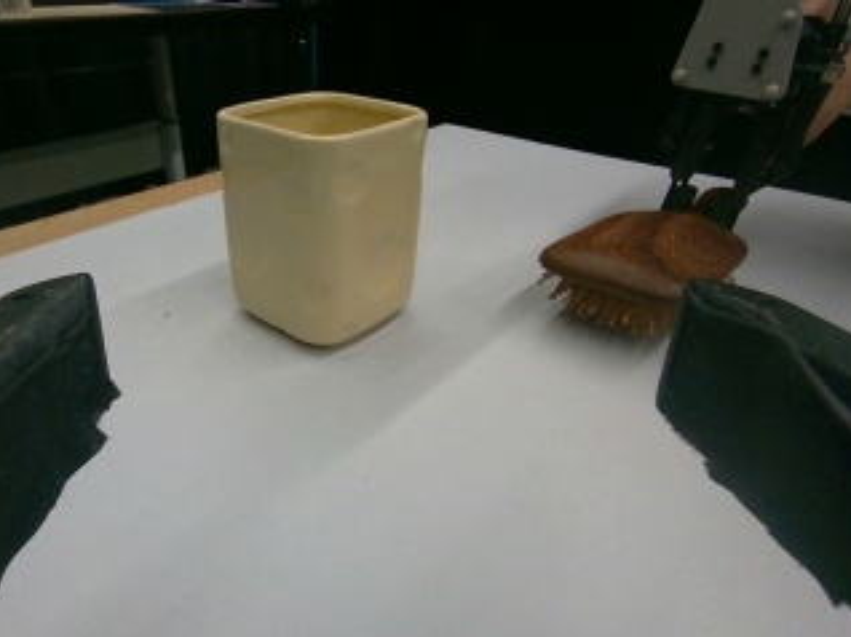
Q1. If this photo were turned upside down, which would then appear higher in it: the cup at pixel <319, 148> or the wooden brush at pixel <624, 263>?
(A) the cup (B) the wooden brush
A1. B

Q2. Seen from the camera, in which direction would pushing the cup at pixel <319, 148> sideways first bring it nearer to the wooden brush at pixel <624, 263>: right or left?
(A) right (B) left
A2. A

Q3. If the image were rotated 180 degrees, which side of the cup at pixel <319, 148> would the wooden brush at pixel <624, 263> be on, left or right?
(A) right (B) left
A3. B

